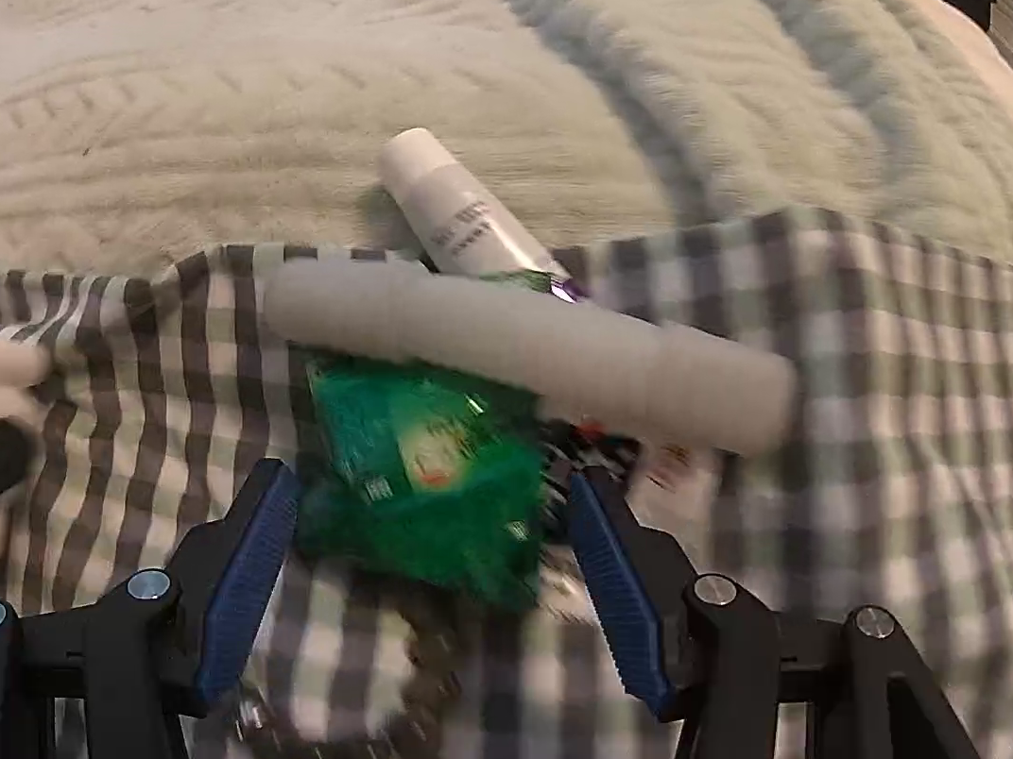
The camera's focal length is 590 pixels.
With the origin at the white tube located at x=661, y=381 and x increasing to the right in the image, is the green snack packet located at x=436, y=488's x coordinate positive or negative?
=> negative
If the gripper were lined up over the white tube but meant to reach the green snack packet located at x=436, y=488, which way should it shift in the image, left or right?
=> left
